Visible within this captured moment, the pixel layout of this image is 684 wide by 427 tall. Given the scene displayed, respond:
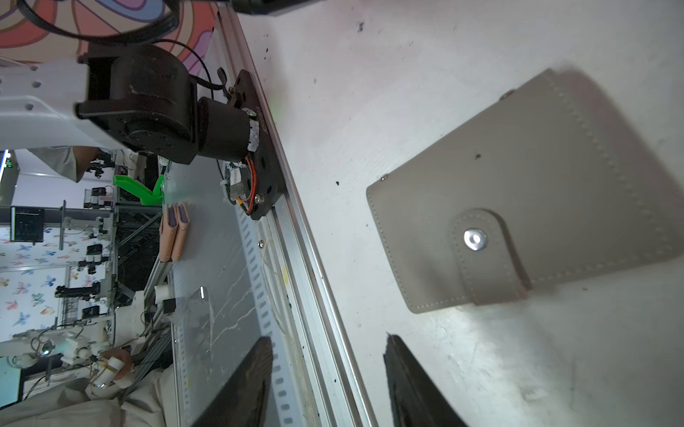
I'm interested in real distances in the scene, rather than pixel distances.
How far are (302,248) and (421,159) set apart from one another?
0.138m

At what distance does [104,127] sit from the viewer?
209 mm

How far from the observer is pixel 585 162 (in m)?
0.100

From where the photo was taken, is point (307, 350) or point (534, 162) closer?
point (534, 162)

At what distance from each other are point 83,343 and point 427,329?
0.849 m

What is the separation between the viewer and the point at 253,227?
0.307 meters

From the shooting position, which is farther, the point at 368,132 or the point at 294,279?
the point at 294,279

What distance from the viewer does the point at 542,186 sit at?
0.112 m

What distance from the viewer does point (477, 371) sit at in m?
0.130

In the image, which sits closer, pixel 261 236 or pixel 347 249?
pixel 347 249

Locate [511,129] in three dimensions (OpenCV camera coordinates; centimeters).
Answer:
(9.1, -3.9, 12.0)

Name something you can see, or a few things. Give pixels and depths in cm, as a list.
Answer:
- grey card holder [536,192]: 11.4 cm

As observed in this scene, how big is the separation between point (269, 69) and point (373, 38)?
0.167 m

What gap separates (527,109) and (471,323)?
0.349 feet

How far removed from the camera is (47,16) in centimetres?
37.9

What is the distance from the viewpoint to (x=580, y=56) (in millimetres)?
105

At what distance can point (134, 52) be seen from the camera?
20.5 cm

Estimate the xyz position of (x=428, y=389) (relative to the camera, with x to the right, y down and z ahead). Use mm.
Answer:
(28, 46, 67)
